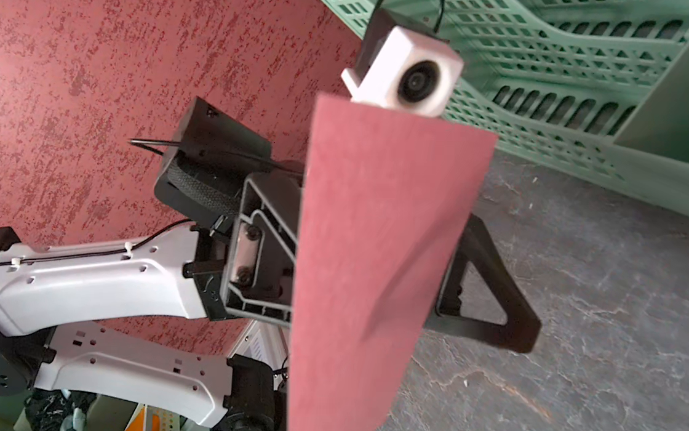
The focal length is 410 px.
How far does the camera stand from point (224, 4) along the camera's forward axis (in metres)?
0.60

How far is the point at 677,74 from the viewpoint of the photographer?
12.64 inches

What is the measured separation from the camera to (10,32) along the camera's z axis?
1.699 feet

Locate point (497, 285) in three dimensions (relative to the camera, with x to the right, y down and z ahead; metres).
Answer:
(0.070, 0.031, 0.205)

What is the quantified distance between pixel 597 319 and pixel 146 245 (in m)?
0.38

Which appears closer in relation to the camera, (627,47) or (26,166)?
(627,47)

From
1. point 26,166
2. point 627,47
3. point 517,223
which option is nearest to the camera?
point 627,47

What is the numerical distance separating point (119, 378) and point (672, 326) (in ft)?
1.56

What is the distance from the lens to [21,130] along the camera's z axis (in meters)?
0.56

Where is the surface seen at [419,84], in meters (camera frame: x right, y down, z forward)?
(0.033, -0.057, 0.207)

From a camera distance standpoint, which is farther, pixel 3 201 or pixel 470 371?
pixel 3 201

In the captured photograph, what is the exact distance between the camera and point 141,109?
611 millimetres

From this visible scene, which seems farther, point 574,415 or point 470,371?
point 470,371

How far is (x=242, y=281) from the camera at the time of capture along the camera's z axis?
20.0 cm

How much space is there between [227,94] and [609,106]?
1.607 ft

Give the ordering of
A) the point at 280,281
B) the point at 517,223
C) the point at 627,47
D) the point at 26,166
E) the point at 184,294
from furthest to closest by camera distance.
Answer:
the point at 26,166 → the point at 517,223 → the point at 627,47 → the point at 184,294 → the point at 280,281

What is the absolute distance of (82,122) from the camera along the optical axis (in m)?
0.59

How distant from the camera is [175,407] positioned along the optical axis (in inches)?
16.77

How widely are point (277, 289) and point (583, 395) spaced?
27.7 centimetres

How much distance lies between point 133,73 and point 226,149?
0.43m

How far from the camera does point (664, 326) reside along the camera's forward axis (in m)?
0.33

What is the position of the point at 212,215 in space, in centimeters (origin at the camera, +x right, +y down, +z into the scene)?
(-9.6, 0.0, 28.7)

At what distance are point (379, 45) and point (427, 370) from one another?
0.35 meters
